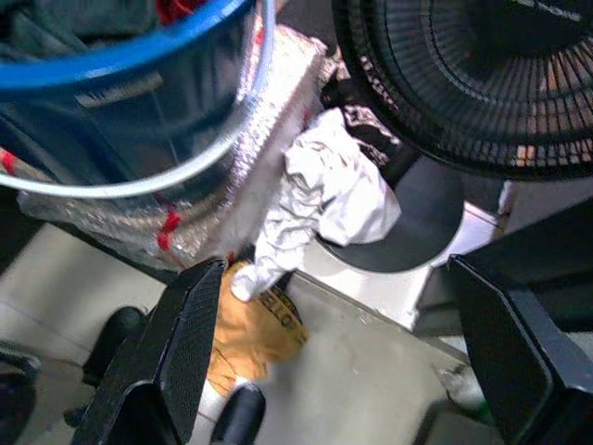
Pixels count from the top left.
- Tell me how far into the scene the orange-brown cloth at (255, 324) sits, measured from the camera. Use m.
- ~0.621 m
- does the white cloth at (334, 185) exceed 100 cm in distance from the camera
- no
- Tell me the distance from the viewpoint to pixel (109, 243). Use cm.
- ~52.9 cm
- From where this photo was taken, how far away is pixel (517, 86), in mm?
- ~339 mm
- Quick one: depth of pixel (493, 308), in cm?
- ~8.8 cm
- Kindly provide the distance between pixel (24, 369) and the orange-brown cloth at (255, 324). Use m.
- ~0.329 m
